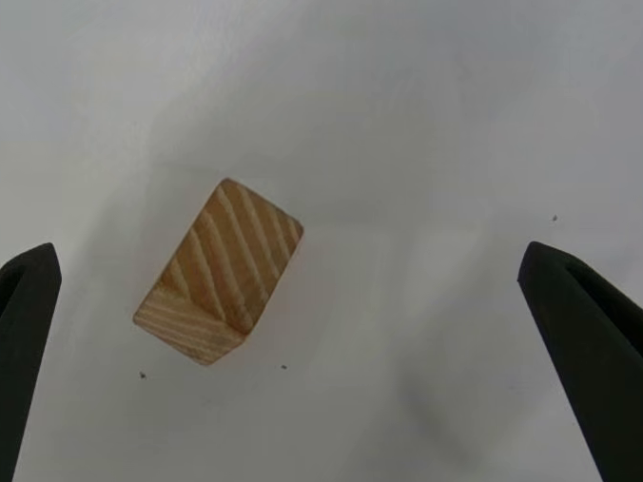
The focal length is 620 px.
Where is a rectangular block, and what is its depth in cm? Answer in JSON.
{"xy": [218, 272], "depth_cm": 14.5}
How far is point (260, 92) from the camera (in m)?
0.147
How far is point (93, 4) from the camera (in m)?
0.142
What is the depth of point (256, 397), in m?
0.174
